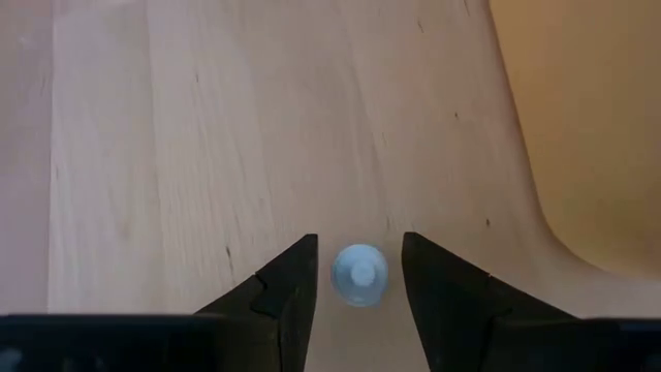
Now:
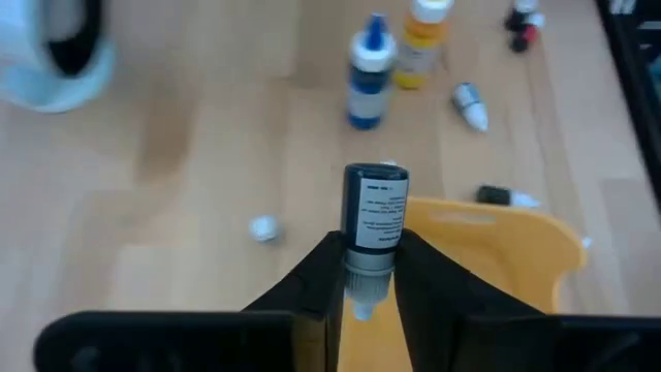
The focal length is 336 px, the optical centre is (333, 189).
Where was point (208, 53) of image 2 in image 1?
out of view
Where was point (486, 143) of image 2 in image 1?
out of view
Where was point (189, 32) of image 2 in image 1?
out of view
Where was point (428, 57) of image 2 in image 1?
out of view
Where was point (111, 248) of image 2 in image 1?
[45, 29]
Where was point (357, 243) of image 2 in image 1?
moved
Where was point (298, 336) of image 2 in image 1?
on the gripper
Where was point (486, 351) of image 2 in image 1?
on the gripper
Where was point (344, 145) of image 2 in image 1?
out of view
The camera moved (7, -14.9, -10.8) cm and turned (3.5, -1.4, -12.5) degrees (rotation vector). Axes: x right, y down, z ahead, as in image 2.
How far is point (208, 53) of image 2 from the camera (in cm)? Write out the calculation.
In image 1: out of view, so can't triangulate
Depth ≈ 34.8 cm
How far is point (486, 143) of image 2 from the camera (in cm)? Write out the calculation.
In image 1: out of view, so can't triangulate
Depth ≈ 31.3 cm
